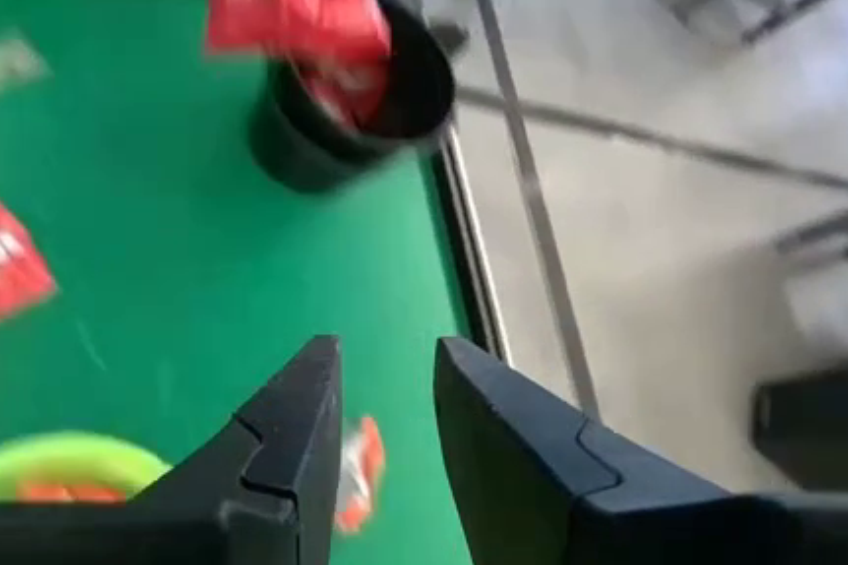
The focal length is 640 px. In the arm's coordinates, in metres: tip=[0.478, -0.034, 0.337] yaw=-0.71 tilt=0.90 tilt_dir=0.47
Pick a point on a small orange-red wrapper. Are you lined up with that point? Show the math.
Small orange-red wrapper: pixel (361, 471)
Spot straight below the gripper: (116, 516)
Error right in the image ≈ 0.158 m
Error up in the image ≈ 0.036 m
Image right, in the arm's axes = (cos(yaw), sin(yaw)) = (cos(-0.71), sin(-0.71)) = (0.758, -0.652)
Image up, in the arm's axes = (-sin(yaw), cos(yaw)) = (0.652, 0.758)
Move = error right × image right + error up × image up = 0.158 × (0.758, -0.652) + 0.036 × (0.652, 0.758) = (0.143, -0.076) m
Goal = tip + move = (0.478, -0.034) + (0.143, -0.076) = (0.621, -0.110) m
Distance to move = √(0.143² + (-0.076)²) = 0.162 m
Lined up (within 0.02 m)? 0.162 ≥ 0.02, so no
